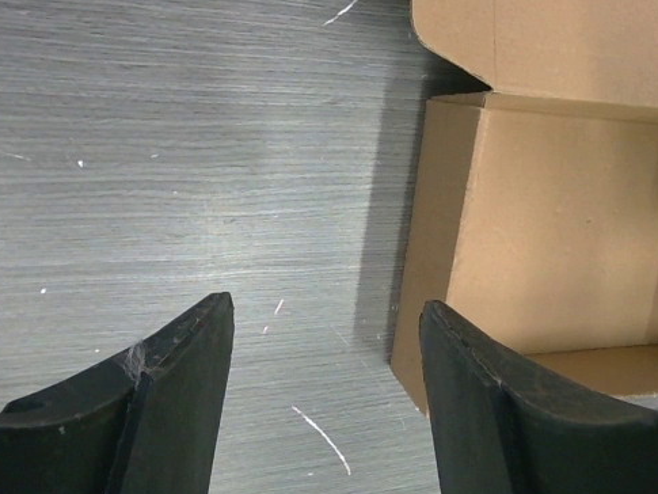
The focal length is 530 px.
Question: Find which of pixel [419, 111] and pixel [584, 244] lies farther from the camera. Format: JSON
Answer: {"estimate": "pixel [584, 244]"}

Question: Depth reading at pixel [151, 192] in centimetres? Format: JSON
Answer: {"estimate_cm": 28.5}

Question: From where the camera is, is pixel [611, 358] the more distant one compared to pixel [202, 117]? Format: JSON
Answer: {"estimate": true}

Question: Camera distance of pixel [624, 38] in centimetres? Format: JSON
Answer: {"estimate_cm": 28.4}

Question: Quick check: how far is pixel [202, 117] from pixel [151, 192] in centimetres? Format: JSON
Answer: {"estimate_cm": 4.9}

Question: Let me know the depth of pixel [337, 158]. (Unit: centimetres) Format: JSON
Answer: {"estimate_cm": 31.0}

